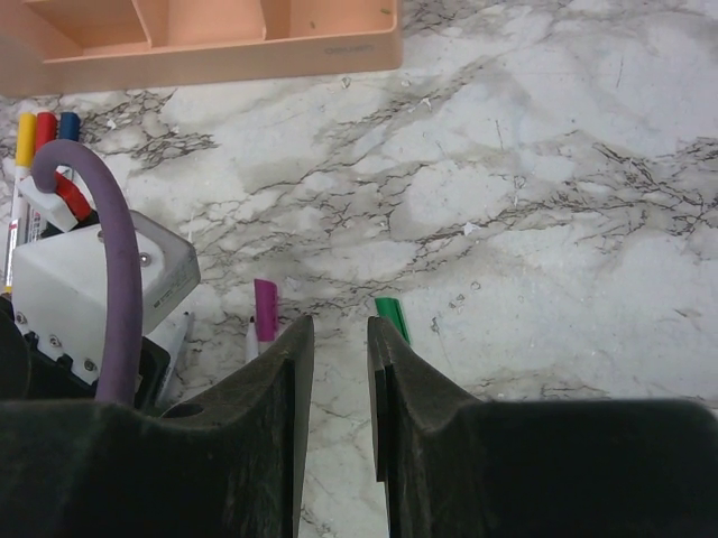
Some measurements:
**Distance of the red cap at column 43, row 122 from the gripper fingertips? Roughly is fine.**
Close to 33 centimeters.

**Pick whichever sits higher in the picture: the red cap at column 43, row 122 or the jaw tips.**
The red cap at column 43, row 122 is higher in the picture.

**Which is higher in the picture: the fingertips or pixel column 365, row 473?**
In the picture, the fingertips appear higher than pixel column 365, row 473.

